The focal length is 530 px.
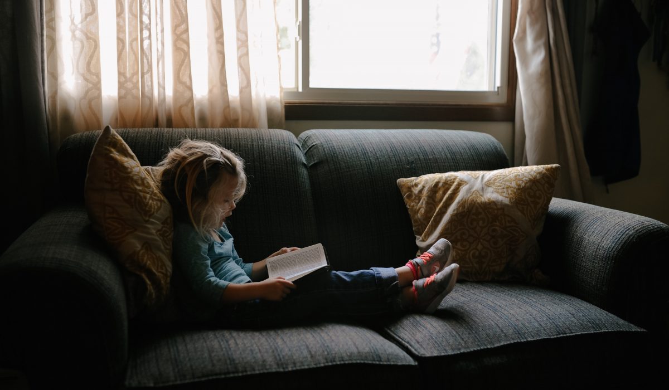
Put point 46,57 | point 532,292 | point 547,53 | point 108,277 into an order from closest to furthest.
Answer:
point 108,277 → point 532,292 → point 46,57 → point 547,53

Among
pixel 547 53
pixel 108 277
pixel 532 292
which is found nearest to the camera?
pixel 108 277

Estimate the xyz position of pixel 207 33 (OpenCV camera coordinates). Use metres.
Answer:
(-0.50, -0.64, 2.06)

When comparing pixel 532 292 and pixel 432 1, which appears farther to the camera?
pixel 432 1

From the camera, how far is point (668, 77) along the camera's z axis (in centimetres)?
273

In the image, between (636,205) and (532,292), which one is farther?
(636,205)

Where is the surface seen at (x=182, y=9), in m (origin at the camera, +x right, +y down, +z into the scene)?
(-0.58, -0.71, 2.00)

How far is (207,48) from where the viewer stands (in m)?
2.06

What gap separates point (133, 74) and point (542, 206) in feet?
5.08

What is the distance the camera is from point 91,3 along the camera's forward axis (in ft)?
6.28

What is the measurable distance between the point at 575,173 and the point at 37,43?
227 centimetres

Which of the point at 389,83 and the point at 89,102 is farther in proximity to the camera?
the point at 389,83

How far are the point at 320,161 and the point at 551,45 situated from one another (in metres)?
1.28

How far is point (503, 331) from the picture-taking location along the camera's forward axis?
1.34 metres

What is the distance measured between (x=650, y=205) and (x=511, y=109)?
98cm

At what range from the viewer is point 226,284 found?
54.2 inches

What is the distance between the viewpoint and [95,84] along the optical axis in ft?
6.36

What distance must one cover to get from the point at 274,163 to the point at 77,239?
75cm

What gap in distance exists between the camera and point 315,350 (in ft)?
3.99

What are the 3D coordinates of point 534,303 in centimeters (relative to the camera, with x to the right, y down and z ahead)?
(57, 31, 149)

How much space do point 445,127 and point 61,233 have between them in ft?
5.82

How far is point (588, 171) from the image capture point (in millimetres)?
2471

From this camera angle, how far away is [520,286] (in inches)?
65.6
